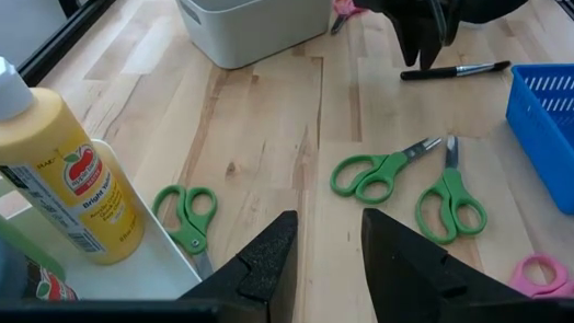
Would packing the green scissors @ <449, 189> away shrink the tally of items right of the gripper in the camera's view? Yes.
Suppose this picture is shown in a mirrored, selfie-style preview. Does the yellow bottle @ <23, 131> appear on the left or right side of the green scissors? Right.
The yellow bottle @ <23, 131> should sit in the middle of the final image. Trimming is not allowed, only adding canvas: which side, right or left? Left.
If you cropped rows off the bottom of the photo one at a time, which of the yellow bottle @ <23, 131> or the green scissors would disappear first? The green scissors.
If a level laser beam moves upward across the image from its bottom, which of the green scissors or the yellow bottle @ <23, 131> does it cross first? The green scissors.
